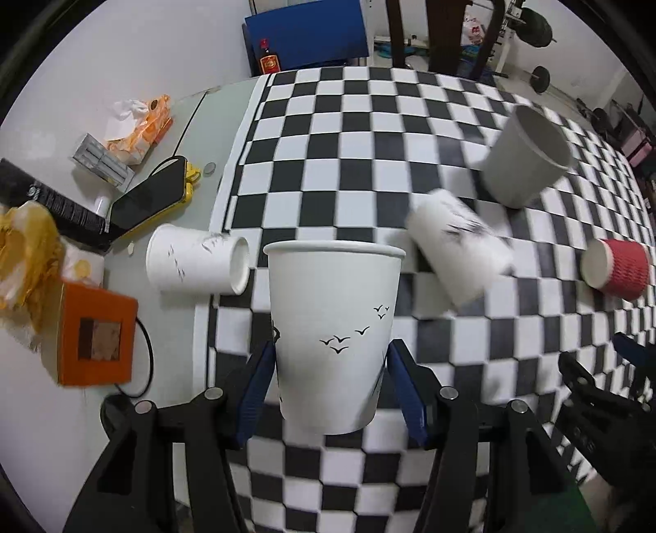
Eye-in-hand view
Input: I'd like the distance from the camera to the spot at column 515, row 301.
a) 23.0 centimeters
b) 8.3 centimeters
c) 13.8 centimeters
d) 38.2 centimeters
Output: a
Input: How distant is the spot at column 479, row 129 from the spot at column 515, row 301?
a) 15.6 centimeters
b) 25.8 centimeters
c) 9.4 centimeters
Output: b
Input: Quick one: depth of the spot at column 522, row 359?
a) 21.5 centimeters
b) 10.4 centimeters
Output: a
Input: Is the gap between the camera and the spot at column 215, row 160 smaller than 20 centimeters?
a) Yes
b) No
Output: b
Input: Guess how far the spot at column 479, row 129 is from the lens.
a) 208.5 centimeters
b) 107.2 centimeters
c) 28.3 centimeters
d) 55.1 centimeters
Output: c
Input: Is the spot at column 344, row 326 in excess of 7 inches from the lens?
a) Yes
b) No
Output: b
